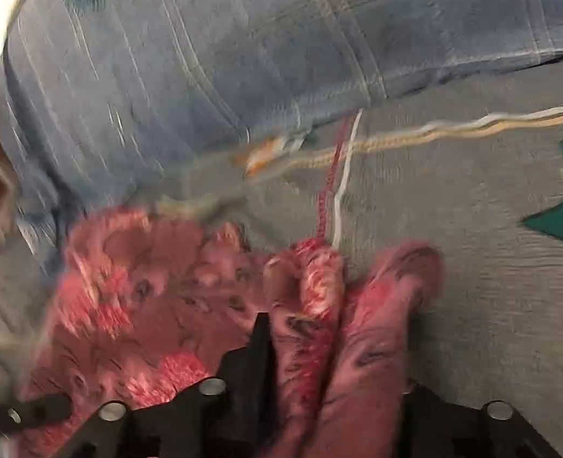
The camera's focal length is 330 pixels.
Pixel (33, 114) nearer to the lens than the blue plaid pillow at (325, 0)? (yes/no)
No.
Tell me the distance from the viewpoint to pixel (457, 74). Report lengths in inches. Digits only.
8.6
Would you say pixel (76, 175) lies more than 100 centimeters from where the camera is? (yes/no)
No.
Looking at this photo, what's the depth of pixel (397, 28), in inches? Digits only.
8.5
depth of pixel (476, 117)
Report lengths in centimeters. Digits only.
18.2
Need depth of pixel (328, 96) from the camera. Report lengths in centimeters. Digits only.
28.0
